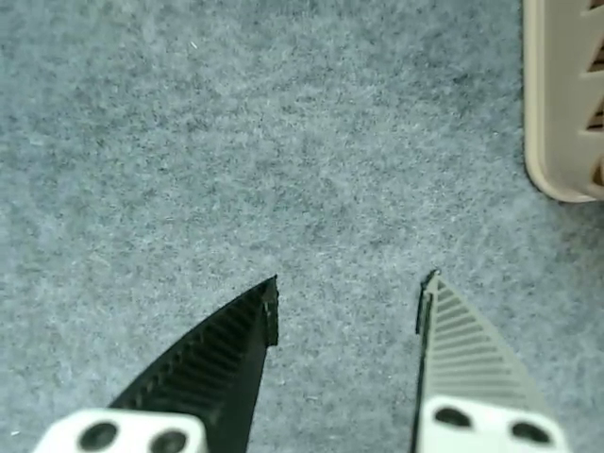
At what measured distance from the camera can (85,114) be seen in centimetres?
15.1

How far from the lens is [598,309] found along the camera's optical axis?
0.159 metres

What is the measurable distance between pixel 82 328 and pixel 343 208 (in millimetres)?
114

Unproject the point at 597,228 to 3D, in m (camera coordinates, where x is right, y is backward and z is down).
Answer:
(0.106, -0.153, 0.001)

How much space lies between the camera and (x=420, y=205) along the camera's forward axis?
6.05 inches

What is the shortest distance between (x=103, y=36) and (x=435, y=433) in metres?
0.152

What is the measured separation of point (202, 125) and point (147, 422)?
106 mm

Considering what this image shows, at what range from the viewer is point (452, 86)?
144 mm

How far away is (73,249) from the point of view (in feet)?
0.535

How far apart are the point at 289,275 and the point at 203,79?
7.6 cm

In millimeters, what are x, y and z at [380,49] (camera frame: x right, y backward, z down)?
(26, -142, -59)

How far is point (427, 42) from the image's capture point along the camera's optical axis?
14.1 cm

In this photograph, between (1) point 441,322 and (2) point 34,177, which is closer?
(1) point 441,322

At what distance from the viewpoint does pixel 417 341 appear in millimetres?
165

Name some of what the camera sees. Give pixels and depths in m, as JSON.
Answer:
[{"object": "basket", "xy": [566, 104], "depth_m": 0.126}]

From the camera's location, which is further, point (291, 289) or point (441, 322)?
point (291, 289)

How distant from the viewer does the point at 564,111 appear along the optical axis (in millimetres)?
127

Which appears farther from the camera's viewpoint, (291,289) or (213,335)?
(291,289)
